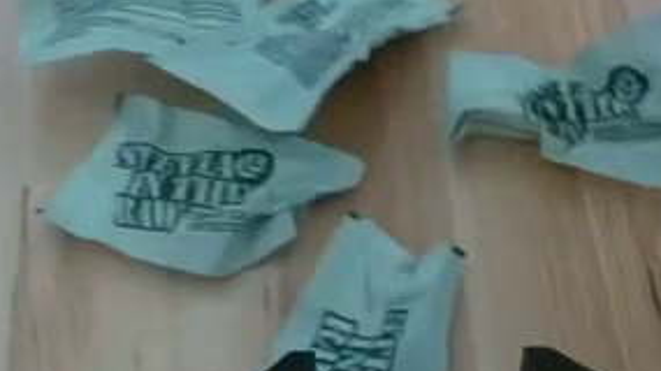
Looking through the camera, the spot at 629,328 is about 5.0 inches away.
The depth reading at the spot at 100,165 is 5.9 inches.
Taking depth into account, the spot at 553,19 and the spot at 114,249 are 4.1 inches apart.
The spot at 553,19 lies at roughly 6.4 inches from the camera.
